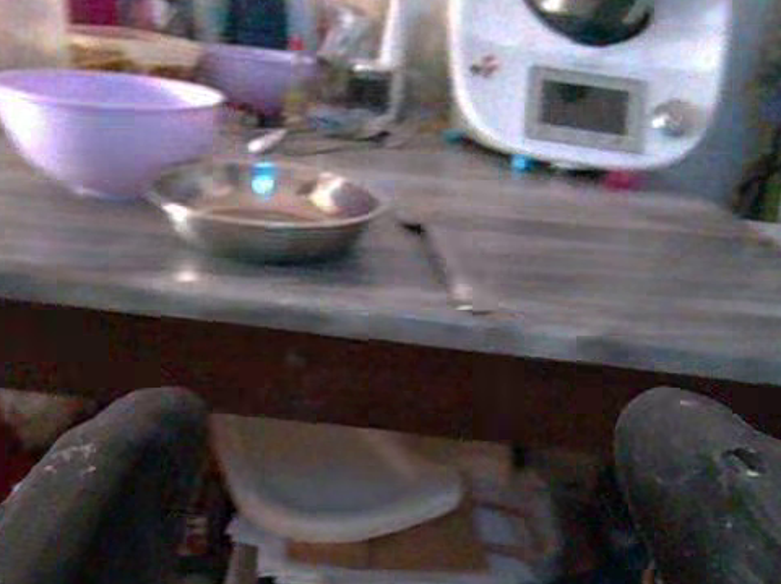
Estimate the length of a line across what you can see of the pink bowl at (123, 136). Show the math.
Actual span ≈ 12.6 cm
Edges: (1, 125), (211, 144)
Apparent span = √((211 − 1)² + (144 − 125)²) = 211 px
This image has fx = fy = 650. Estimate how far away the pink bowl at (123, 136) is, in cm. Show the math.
Depth = focal length × actual span / apparent span = 650 × 12.6 / 211 = 38.8 cm
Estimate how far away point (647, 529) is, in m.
0.090
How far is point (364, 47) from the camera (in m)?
0.830
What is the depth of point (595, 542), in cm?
90.6
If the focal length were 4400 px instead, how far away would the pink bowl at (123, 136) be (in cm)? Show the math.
Depth = focal length × actual span / apparent span = 4400 × 12.6 / 211 = 262.7 cm
